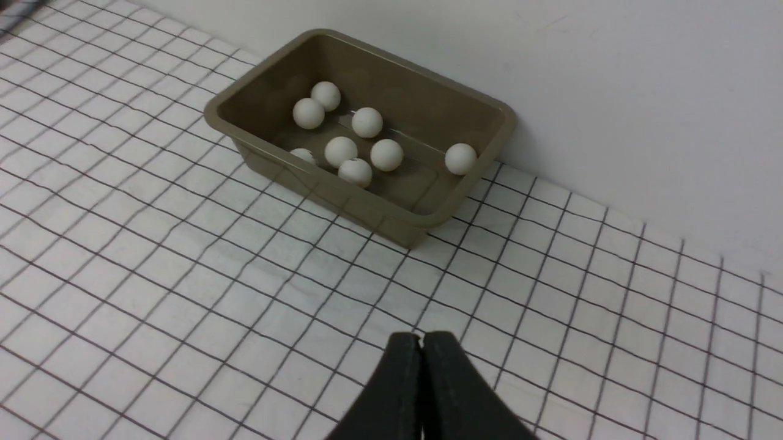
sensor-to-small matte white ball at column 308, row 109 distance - 658 mm
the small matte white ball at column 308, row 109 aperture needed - 37 mm
